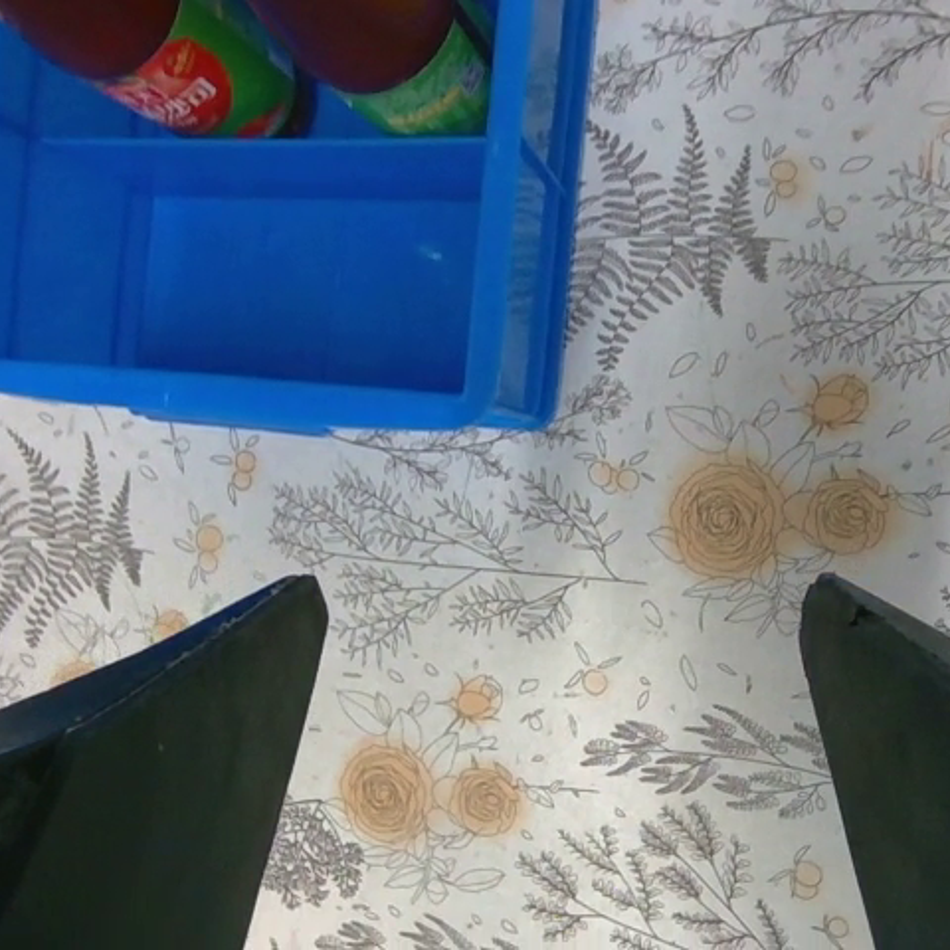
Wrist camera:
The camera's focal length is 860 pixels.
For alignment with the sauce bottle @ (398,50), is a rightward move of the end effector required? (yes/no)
No.
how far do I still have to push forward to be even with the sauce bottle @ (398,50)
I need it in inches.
6 in.
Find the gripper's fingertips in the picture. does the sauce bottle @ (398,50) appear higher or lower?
Higher.
